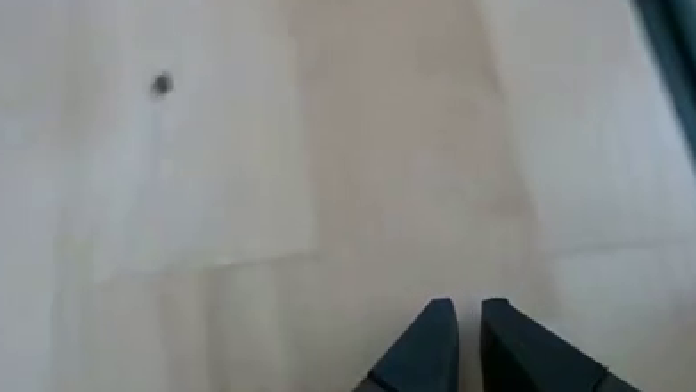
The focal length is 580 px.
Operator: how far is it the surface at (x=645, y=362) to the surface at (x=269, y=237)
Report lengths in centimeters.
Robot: 8.2 cm
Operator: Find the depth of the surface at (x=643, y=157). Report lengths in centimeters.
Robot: 13.0 cm
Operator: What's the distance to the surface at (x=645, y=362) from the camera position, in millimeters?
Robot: 108 mm
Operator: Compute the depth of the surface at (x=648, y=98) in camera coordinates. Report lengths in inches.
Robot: 5.3 in
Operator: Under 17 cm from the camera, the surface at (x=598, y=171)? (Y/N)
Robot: Y
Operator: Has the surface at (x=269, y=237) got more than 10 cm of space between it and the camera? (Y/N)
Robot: Y
